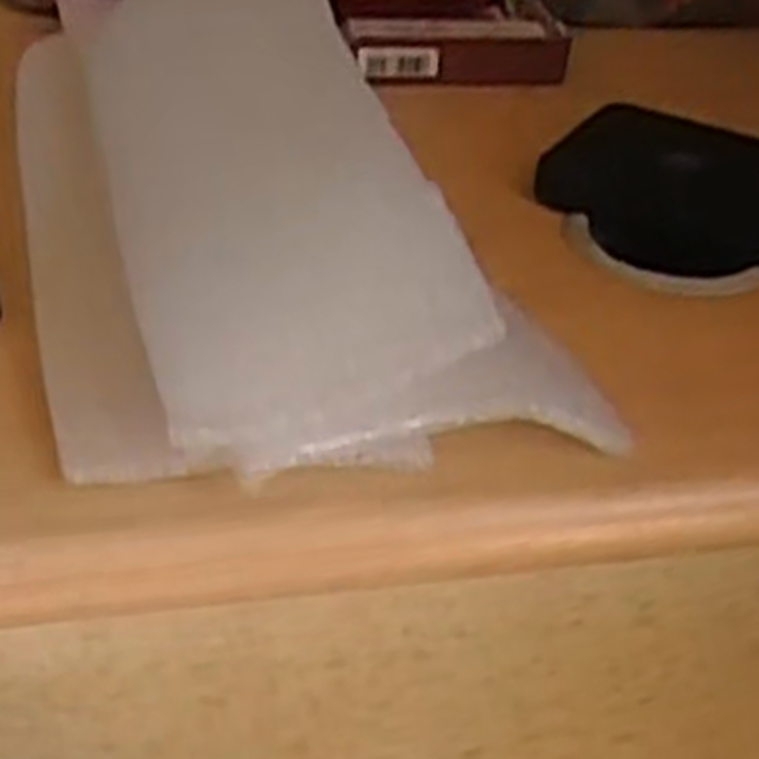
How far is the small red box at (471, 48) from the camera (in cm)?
53.0
